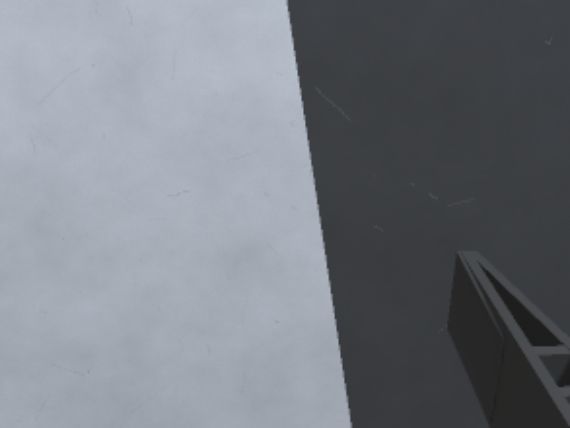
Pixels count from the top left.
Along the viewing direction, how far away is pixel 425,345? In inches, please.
approx. 19.3 inches
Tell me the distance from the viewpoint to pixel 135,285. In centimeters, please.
approx. 43.6 centimeters
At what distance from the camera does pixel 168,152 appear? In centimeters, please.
approx. 39.9 centimeters
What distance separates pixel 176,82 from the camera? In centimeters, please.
approx. 38.1 centimeters
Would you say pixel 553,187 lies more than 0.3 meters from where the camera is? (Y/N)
Y
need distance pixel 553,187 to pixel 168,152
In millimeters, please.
approx. 212 millimeters
